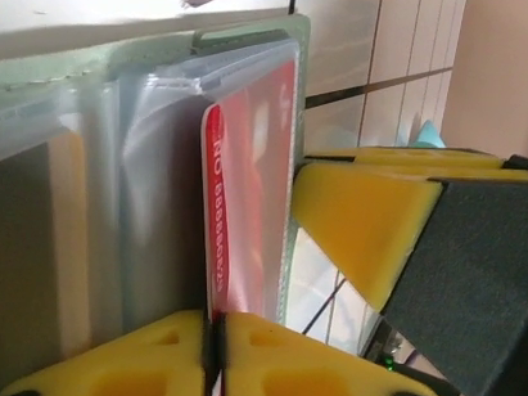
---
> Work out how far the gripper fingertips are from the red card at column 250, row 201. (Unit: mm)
26 mm
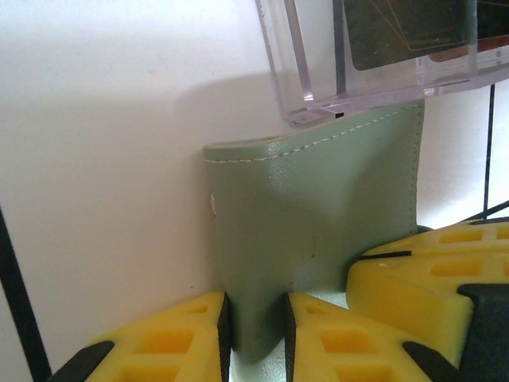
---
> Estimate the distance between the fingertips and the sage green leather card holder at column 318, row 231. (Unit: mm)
30 mm
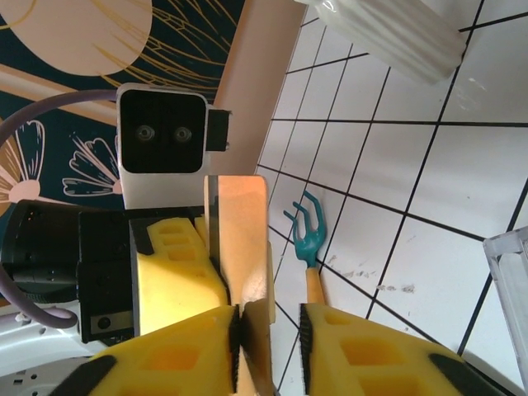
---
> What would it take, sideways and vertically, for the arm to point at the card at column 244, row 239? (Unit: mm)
8 mm left, 23 mm up
